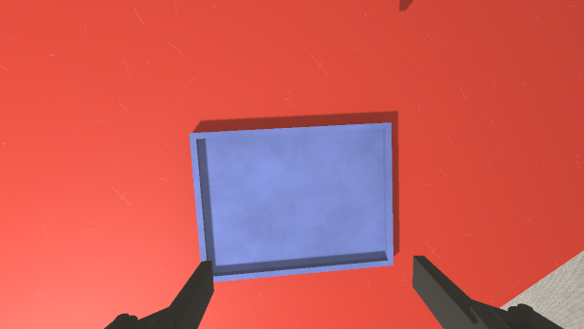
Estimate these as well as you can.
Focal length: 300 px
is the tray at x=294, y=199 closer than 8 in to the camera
no

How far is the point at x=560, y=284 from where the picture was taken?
141.8 cm

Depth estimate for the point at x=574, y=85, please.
35.8 cm

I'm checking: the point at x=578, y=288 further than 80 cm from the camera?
yes

